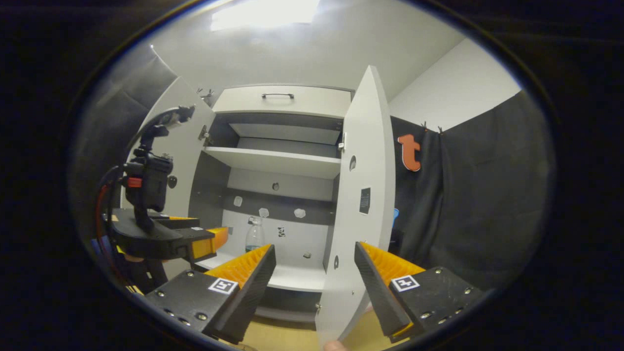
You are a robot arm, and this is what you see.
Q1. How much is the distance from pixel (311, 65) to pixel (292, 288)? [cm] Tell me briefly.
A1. Approximately 205.5 centimetres.

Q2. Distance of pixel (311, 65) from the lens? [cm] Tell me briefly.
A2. Close to 135.7 centimetres.

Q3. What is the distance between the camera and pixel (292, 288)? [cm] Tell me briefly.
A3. Maybe 40.0 centimetres.

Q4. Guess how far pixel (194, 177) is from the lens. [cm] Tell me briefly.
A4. Maybe 41.8 centimetres.

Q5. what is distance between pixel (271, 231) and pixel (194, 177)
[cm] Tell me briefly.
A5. Just about 42.5 centimetres.

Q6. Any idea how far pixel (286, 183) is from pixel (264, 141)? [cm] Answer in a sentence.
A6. My estimate is 25.7 centimetres.

